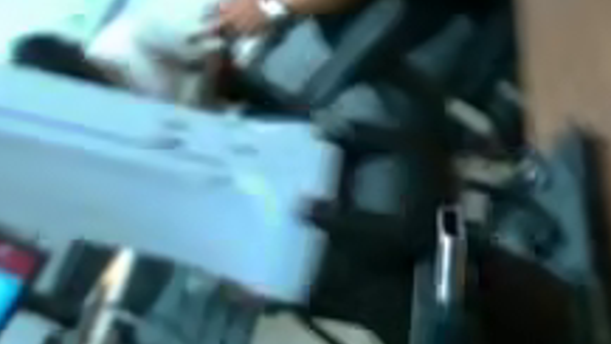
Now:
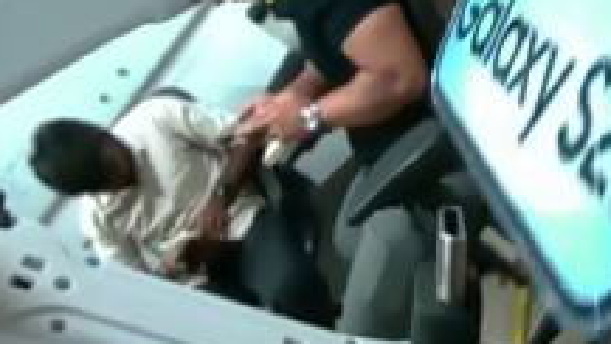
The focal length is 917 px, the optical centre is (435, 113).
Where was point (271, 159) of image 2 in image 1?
[243, 59]
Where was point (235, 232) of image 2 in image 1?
hidden
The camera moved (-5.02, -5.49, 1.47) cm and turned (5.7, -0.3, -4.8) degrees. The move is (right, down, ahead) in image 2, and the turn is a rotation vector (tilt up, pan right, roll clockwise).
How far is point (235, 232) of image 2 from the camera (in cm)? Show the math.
Same point in image 1: hidden, so can't triangulate
Estimated depth ≈ 235.8 cm
